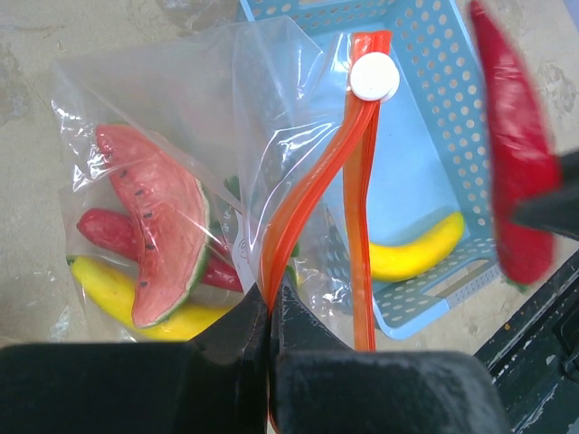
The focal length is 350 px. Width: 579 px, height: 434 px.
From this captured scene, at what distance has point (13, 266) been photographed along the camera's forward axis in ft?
0.825

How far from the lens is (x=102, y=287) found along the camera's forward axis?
235 mm

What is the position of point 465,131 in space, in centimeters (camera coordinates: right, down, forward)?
(17.9, -9.2, 36.4)

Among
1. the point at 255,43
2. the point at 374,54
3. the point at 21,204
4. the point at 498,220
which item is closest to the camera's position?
the point at 374,54

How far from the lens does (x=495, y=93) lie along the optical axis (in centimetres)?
15.9

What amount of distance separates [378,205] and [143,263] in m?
0.233

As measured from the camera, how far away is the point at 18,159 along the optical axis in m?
0.261

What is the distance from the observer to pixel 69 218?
26.8 centimetres

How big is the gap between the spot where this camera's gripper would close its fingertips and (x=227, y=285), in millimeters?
137

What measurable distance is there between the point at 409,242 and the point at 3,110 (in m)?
0.374

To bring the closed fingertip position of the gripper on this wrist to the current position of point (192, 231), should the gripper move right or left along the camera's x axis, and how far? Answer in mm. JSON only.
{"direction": "left", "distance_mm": 61}

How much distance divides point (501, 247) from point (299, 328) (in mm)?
161

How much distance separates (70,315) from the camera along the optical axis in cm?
26.0

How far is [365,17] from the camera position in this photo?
14.71 inches

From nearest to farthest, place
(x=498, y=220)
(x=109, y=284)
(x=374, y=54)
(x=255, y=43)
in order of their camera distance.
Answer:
1. (x=374, y=54)
2. (x=498, y=220)
3. (x=109, y=284)
4. (x=255, y=43)

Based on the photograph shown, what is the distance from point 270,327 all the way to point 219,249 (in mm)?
182

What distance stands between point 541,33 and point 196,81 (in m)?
0.512

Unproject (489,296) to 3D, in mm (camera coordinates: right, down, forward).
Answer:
(229, 89, 408)

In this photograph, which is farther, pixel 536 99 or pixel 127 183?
pixel 127 183

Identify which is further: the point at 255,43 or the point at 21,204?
the point at 255,43

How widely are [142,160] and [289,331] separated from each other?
0.208 metres

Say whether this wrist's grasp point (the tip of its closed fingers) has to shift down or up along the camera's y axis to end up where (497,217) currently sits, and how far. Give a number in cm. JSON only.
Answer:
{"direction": "up", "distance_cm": 2.6}

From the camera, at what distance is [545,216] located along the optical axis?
0.167m

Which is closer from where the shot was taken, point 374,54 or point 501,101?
point 374,54

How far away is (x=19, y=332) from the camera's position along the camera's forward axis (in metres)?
0.248

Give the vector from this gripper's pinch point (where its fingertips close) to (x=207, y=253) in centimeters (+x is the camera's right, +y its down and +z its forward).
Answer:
(-5.2, -0.1, 9.7)

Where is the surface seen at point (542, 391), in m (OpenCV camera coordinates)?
(0.291, 0.201, 0.407)
